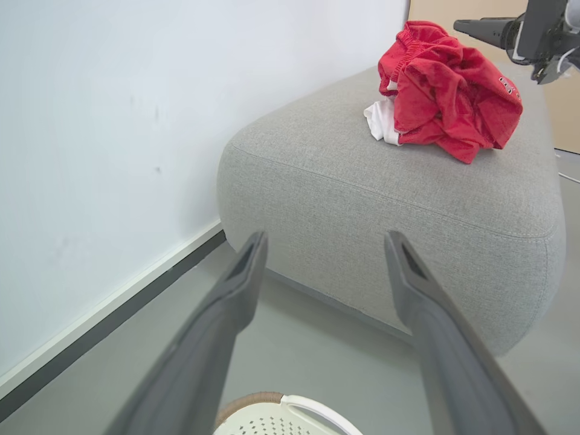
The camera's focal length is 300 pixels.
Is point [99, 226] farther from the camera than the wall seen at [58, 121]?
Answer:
Yes.
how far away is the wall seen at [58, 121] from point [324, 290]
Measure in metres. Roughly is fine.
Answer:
0.45 metres.
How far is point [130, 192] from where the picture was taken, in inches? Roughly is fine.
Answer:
21 inches.
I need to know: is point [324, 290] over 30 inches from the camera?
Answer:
No.
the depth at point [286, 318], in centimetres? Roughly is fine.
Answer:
59 centimetres.
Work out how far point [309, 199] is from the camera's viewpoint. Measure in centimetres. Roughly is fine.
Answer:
42 centimetres.
